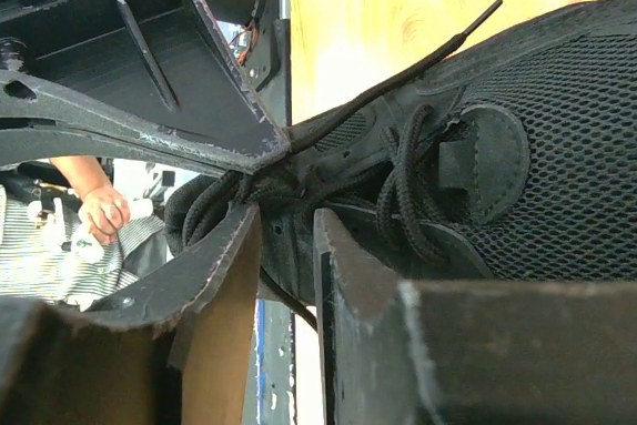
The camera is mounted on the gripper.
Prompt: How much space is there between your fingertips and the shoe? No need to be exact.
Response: 8 centimeters.

